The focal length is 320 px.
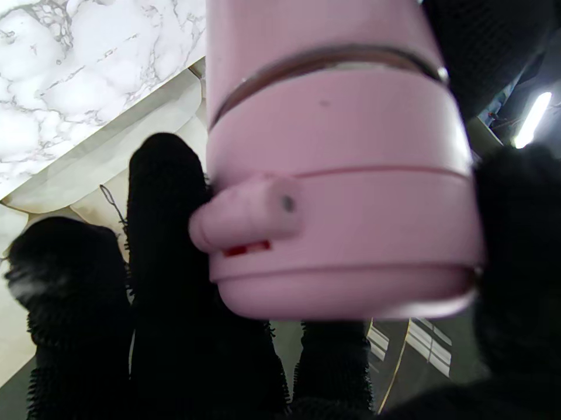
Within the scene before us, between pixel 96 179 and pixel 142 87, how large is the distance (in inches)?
8.36

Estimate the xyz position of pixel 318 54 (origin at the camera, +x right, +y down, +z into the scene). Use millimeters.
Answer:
(8, -35, 74)

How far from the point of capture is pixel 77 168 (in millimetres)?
524

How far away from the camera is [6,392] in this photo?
1.273ft

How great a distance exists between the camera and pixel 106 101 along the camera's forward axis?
381 mm

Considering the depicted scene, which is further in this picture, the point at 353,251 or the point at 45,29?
the point at 45,29

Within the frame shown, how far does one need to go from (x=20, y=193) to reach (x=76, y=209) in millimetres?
85

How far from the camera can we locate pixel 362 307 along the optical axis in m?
0.064

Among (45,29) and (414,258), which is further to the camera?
(45,29)

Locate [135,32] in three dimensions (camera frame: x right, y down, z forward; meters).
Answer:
(-0.153, -0.188, 0.322)

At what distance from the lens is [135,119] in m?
0.599

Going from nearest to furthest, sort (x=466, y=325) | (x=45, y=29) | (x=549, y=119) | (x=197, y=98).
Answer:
1. (x=45, y=29)
2. (x=197, y=98)
3. (x=466, y=325)
4. (x=549, y=119)

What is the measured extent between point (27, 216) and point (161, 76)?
311 mm

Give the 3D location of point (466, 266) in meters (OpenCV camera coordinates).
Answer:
(0.036, 0.011, 0.067)

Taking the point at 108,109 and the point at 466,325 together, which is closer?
the point at 108,109

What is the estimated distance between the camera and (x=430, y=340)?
765 mm

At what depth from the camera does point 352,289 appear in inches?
2.49

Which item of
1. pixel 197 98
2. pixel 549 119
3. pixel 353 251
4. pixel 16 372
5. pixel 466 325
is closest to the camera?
pixel 353 251

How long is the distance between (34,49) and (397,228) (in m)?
0.300

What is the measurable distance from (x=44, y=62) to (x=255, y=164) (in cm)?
28.5

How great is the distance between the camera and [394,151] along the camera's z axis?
0.221ft

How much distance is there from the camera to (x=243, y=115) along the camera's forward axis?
0.247 feet

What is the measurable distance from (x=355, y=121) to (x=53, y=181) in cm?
58.6
